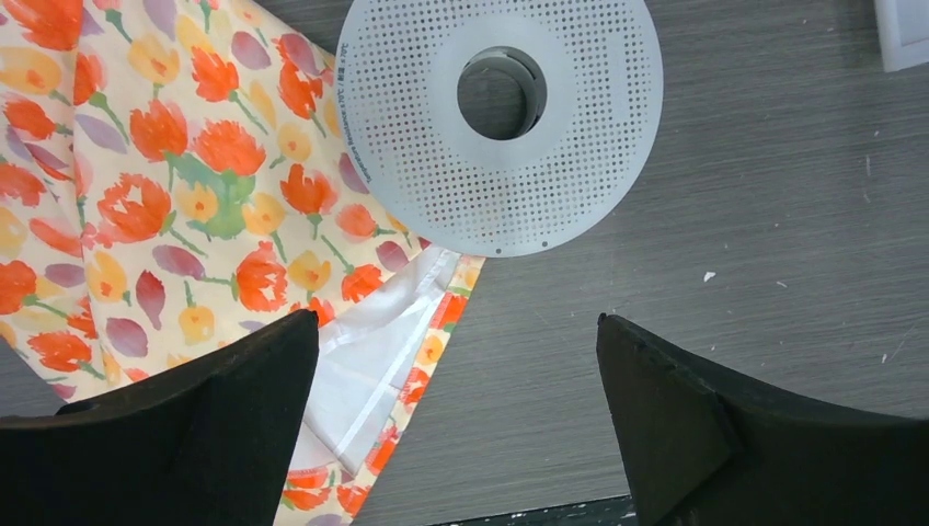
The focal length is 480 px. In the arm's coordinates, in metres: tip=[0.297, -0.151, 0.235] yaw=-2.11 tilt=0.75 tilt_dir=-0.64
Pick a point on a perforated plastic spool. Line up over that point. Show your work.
Perforated plastic spool: pixel (571, 164)
Spot straight below the gripper: (435, 256)
Offset right in the picture ≈ 0.083 m
Offset up in the picture ≈ 0.061 m
Picture right, in the arm's axes = (cos(yaw), sin(yaw)) = (cos(-2.11), sin(-2.11)) = (-0.513, -0.858)
Picture up, in the arm's axes = (-sin(yaw), cos(yaw)) = (0.858, -0.513)
Move = offset right · picture right + offset up · picture up = 0.083 · (-0.513, -0.858) + 0.061 · (0.858, -0.513) = (0.010, -0.103) m
Goal = tip + move = (0.297, -0.151) + (0.010, -0.103) = (0.307, -0.254) m
Distance to move = √(0.010² + (-0.103)²) = 0.103 m
Lined up before the move (within 0.02 m)? 0.103 ≥ 0.02, so no
